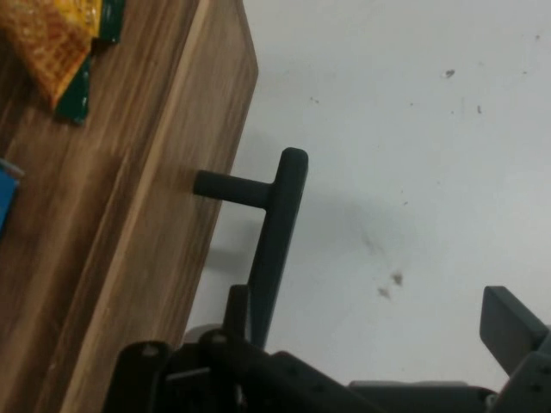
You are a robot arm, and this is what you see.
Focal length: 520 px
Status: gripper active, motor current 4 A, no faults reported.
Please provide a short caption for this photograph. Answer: Robot gripper beside a wooden drawer
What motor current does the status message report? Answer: The reported motor current is 4 A.
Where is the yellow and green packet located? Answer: The yellow and green packet is inside the wooden drawer.
From the camera's viewpoint, is the handle at (281, 224) closer in than the spot at (456, 70)? Answer: yes
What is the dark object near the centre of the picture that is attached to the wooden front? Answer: It is a black handle.
